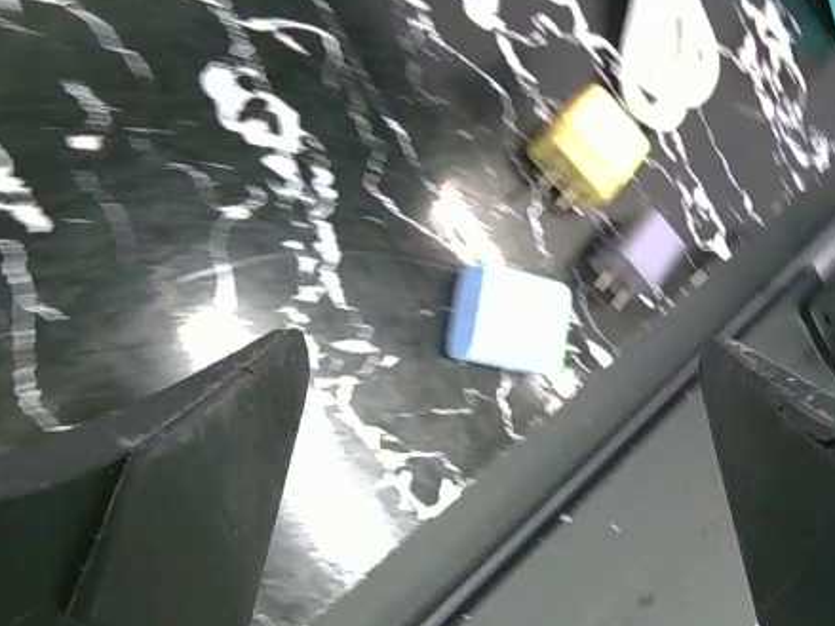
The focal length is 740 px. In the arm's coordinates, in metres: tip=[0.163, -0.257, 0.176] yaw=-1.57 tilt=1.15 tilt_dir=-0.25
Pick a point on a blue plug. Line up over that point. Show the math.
Blue plug: at (512, 318)
Where the gripper would land: (297, 385)
Gap right in the image ≈ 0.080 m
Gap up in the image ≈ 0.030 m
Image right, in the arm's axes = (cos(yaw), sin(yaw)) = (cos(-1.57), sin(-1.57)) = (0.001, -1.000)
Image up, in the arm's axes = (-sin(yaw), cos(yaw)) = (1.000, 0.001)
Move = gap right * image right + gap up * image up = 0.080 * (0.001, -1.000) + 0.030 * (1.000, 0.001) = (0.030, -0.080) m
Goal = tip + move = (0.163, -0.257) + (0.030, -0.080) = (0.193, -0.337) m
Length of the move = sqrt(0.030^2 + (-0.080)^2) = 0.085 m
Lined up before the move (within 0.02 m)? 0.085 >= 0.02, so no
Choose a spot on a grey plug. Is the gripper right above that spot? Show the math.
Grey plug: at (645, 254)
Where the gripper would land: (297, 385)
Gap right in the image ≈ 0.152 m
Gap up in the image ≈ 0.066 m
Image right, in the arm's axes = (cos(yaw), sin(yaw)) = (cos(-1.57), sin(-1.57)) = (0.001, -1.000)
Image up, in the arm's axes = (-sin(yaw), cos(yaw)) = (1.000, 0.001)
Move = gap right * image right + gap up * image up = 0.152 * (0.001, -1.000) + 0.066 * (1.000, 0.001) = (0.066, -0.152) m
Goal = tip + move = (0.163, -0.257) + (0.066, -0.152) = (0.229, -0.409) m
Length of the move = sqrt(0.066^2 + (-0.152)^2) = 0.166 m
Lined up (within 0.02 m)? 0.166 >= 0.02, so no
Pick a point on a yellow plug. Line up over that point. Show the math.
Yellow plug: at (588, 145)
Where the gripper would land: (297, 385)
Gap right in the image ≈ 0.119 m
Gap up in the image ≈ 0.114 m
Image right, in the arm's axes = (cos(yaw), sin(yaw)) = (cos(-1.57), sin(-1.57)) = (0.001, -1.000)
Image up, in the arm's axes = (-sin(yaw), cos(yaw)) = (1.000, 0.001)
Move = gap right * image right + gap up * image up = 0.119 * (0.001, -1.000) + 0.114 * (1.000, 0.001) = (0.114, -0.119) m
Goal = tip + move = (0.163, -0.257) + (0.114, -0.119) = (0.277, -0.376) m
Length of the move = sqrt(0.114^2 + (-0.119)^2) = 0.165 m
Lined up before the move (within 0.02 m)? 0.165 >= 0.02, so no
